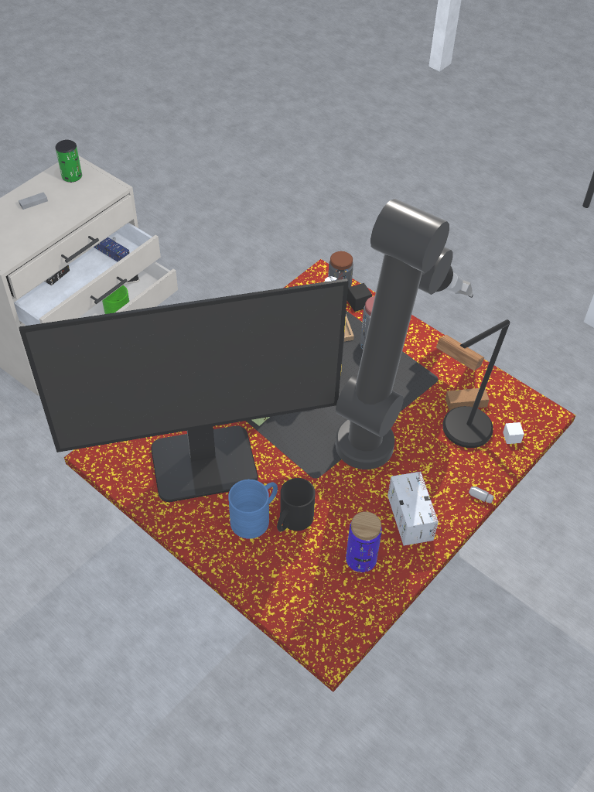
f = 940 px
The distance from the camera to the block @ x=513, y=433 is 2.12 m.
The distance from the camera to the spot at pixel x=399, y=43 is 4.63 m.
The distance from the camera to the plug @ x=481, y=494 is 2.03 m.
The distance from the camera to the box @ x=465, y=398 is 2.19 m.
